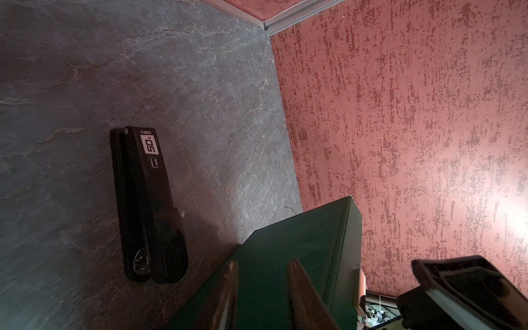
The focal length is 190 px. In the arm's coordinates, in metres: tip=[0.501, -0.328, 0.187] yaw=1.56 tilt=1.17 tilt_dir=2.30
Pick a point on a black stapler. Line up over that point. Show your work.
Black stapler: at (153, 238)
Where the gripper would land: (109, 238)
Error right in the image ≈ 0.016 m
Error up in the image ≈ 0.002 m
Image right, in the arm's axes = (cos(yaw), sin(yaw)) = (cos(1.56), sin(1.56)) = (0.011, 1.000)
Image up, in the arm's axes = (-sin(yaw), cos(yaw)) = (-1.000, 0.011)
Move = error right × image right + error up × image up = 0.016 × (0.011, 1.000) + 0.002 × (-1.000, 0.011) = (-0.002, 0.016) m
Target = tip + move = (0.501, -0.328) + (-0.002, 0.016) = (0.499, -0.312) m
Length of the move = √((-0.002)² + 0.016²) = 0.016 m
Lined up to begin with (within 0.02 m)? 0.016 < 0.02, so yes
